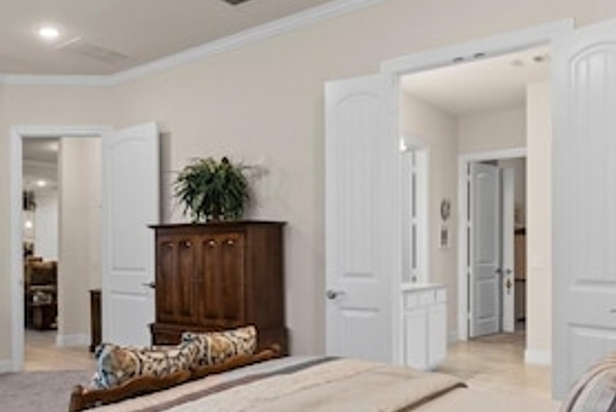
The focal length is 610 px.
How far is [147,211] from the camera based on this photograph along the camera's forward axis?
518 centimetres

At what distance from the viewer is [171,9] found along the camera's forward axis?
4.23 meters

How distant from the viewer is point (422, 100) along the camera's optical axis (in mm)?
7057

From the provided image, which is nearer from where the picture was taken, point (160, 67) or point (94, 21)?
point (94, 21)

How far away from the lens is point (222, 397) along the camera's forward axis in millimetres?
1861

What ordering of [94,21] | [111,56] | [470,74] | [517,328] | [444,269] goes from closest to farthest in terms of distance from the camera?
1. [94,21]
2. [111,56]
3. [470,74]
4. [444,269]
5. [517,328]

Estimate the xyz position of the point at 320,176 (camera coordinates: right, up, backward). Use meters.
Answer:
(0.05, 0.20, -4.47)

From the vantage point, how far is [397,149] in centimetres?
408

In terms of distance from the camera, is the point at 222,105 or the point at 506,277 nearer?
the point at 222,105

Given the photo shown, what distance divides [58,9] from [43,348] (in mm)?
4162

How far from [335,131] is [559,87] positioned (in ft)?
4.26

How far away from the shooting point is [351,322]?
410 centimetres

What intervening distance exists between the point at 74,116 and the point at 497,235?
5.81m

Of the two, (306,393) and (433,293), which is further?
(433,293)

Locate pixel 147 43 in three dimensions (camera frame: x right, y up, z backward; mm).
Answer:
(-1322, 1320, -4842)

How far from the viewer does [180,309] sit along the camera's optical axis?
4.45 meters

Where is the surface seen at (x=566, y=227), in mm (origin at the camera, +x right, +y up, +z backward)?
(1273, -124, -3505)

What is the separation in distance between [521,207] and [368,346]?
21.9 feet

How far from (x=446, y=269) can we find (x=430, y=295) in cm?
161

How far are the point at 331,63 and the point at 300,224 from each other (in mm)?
1160

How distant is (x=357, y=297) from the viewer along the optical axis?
410cm

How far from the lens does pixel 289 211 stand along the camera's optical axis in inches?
181

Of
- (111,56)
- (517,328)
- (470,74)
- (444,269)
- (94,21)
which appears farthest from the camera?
(517,328)
